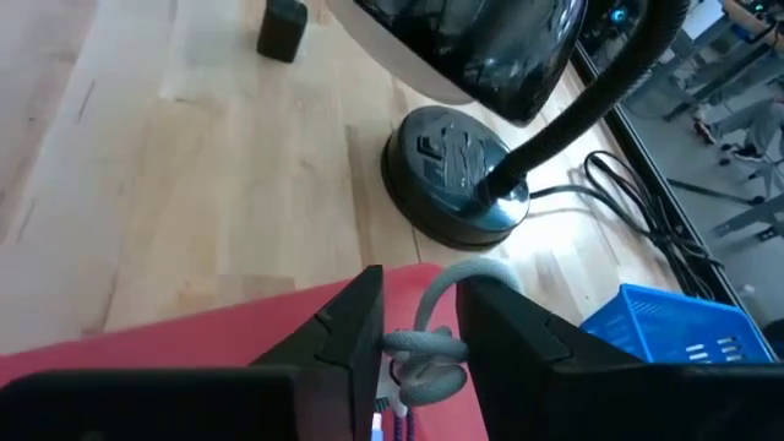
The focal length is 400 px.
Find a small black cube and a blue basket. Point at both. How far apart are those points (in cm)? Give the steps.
Small black cube: pixel (282, 28), depth ≈ 30.4 cm
Blue basket: pixel (674, 331), depth ≈ 33.6 cm
Difference in the image plane ≈ 40.4 cm
Depth difference = 33.6 - 30.4 = 3.2 cm
Total distance = sqrt(difference in the image plane^2 + depth difference^2) = sqrt(40.4^2 + 3.2^2) = 40.5 cm
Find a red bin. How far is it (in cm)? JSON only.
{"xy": [184, 337], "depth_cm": 17.0}
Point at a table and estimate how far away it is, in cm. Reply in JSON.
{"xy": [184, 184], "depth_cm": 23.5}
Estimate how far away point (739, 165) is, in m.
2.989
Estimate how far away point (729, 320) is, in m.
0.331
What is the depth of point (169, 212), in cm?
22.2
